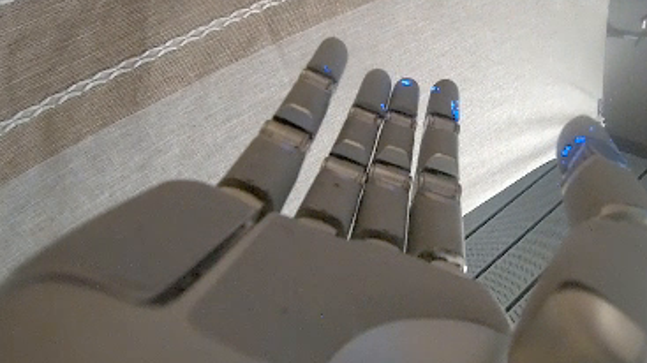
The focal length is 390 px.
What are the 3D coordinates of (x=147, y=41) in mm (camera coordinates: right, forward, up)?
(-212, 549, 165)

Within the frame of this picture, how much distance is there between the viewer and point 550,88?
0.865 metres

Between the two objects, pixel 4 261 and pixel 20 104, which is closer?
pixel 20 104

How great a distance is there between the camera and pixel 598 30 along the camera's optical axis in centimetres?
86.0

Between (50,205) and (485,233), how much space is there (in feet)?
5.052

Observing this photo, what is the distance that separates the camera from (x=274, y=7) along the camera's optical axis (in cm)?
58.2

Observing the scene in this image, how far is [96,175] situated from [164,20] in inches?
8.05

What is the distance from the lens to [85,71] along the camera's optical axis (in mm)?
542

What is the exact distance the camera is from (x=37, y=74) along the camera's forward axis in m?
0.531

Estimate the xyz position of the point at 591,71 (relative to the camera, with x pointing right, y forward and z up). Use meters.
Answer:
(0.711, 0.904, 0.269)

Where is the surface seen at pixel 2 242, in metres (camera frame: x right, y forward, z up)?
(-0.369, 0.584, -0.062)

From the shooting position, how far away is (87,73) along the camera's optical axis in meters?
0.543

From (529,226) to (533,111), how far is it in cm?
95.3

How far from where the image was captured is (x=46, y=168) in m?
0.570

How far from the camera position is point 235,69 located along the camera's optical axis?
1.957 ft

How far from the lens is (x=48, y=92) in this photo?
54.0 centimetres

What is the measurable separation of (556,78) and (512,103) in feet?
0.512

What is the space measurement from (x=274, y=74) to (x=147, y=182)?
219mm

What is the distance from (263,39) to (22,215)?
0.350m
